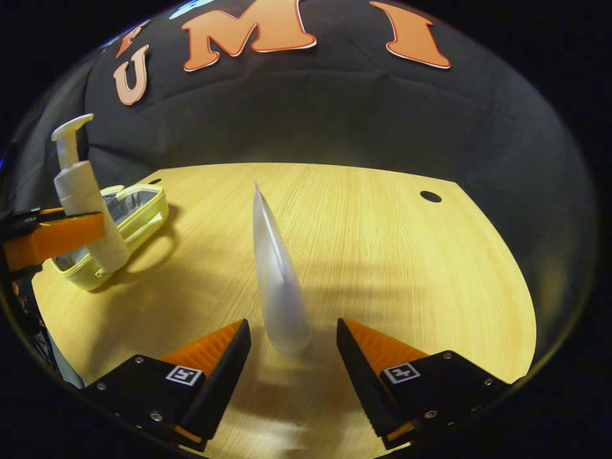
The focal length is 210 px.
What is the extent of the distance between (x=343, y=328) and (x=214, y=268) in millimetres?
209

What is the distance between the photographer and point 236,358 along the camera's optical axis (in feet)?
0.326

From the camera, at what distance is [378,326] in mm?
195

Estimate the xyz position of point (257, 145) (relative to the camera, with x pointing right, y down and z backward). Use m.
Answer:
(-0.133, -0.276, -0.532)

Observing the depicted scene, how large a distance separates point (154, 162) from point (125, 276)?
60.3 cm

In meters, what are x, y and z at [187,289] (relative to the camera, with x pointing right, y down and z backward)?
(-0.158, 0.091, -0.231)

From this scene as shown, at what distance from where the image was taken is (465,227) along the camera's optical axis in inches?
12.99

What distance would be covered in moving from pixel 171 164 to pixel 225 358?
775 millimetres

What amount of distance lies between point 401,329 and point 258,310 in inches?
6.60

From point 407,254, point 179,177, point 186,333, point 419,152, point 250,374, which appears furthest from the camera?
point 179,177

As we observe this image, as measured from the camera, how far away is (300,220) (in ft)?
1.182

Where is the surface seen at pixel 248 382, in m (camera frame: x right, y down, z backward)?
(-0.051, 0.168, -0.139)

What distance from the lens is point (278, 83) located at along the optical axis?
0.371 metres

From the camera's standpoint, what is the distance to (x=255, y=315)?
0.209 meters

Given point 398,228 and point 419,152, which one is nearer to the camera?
point 398,228

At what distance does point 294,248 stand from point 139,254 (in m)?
0.279

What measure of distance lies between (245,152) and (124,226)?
1.388 feet

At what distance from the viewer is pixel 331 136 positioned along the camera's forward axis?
18.88 inches

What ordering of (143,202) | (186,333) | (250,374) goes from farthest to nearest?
(143,202)
(186,333)
(250,374)

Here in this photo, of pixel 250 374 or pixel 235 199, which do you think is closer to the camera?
pixel 250 374

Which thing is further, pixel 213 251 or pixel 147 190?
pixel 147 190

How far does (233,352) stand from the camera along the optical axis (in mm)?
97

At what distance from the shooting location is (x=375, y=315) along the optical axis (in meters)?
0.207
